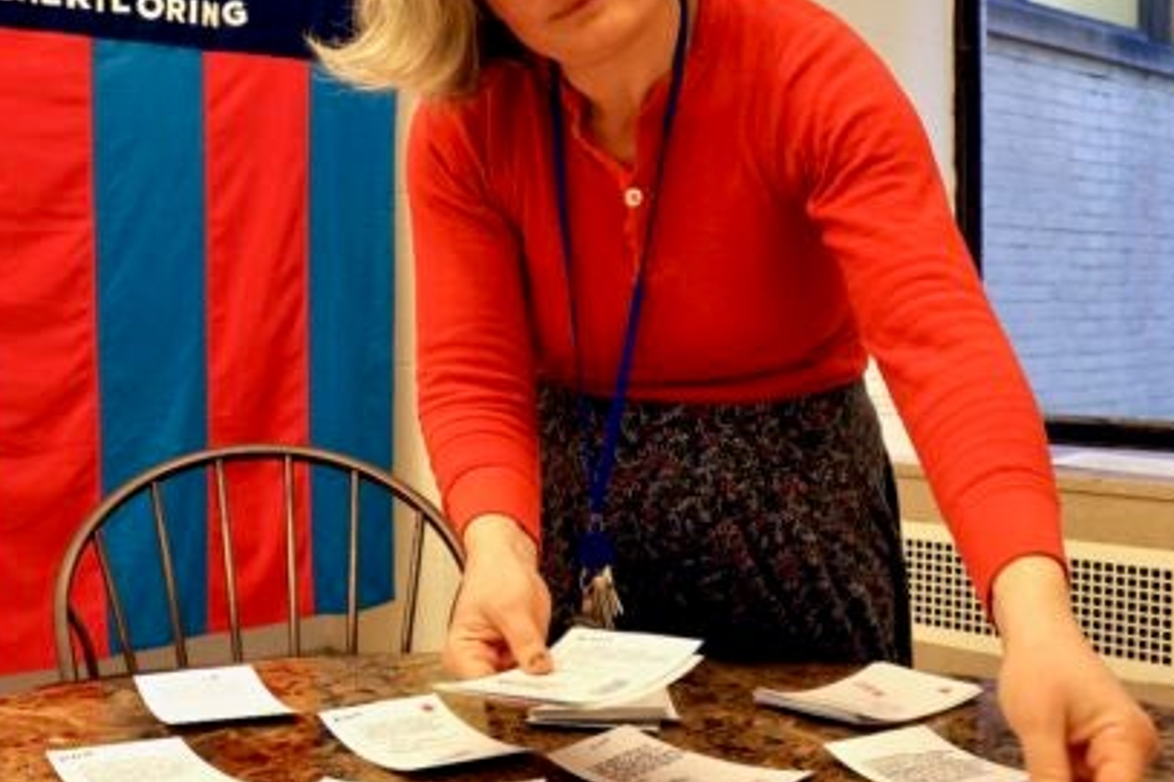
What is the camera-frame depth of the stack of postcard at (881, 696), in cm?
120.2
